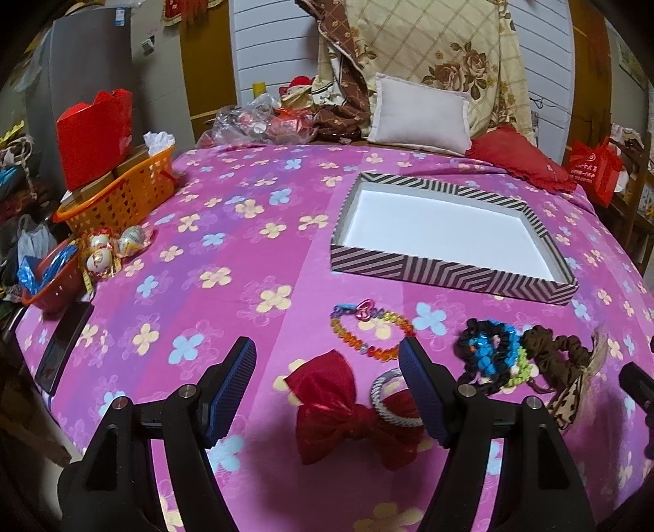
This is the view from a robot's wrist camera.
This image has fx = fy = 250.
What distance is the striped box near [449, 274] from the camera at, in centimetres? 24.4
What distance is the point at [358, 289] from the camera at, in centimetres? 26.6
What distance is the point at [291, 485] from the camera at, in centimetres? 12.9
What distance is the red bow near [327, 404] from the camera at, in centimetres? 15.7
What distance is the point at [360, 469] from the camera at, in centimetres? 13.7
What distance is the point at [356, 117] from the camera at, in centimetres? 80.0
